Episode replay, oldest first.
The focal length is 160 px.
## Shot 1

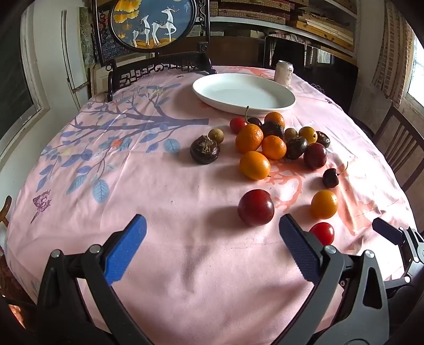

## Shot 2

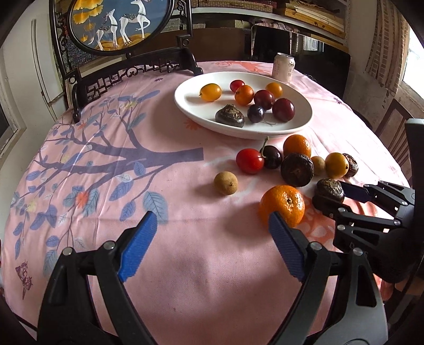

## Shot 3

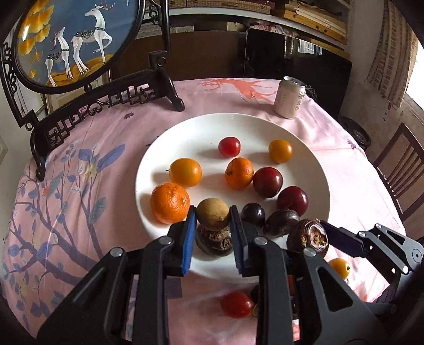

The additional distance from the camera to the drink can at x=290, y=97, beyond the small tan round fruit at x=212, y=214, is 195 mm.
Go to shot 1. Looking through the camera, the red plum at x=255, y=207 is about 149 mm away.
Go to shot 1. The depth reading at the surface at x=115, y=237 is 77 mm.
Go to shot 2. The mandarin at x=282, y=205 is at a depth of 130 mm.
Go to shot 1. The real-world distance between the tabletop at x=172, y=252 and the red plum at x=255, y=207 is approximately 94 mm.
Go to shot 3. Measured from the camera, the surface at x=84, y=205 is 185 mm away.
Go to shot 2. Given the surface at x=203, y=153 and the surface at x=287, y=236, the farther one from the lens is the surface at x=203, y=153.
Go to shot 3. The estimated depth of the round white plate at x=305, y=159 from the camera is 226 mm.
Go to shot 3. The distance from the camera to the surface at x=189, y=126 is 256 mm.
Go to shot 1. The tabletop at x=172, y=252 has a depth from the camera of 144 mm.
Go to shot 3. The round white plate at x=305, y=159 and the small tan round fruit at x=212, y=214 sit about 193 mm from each other.
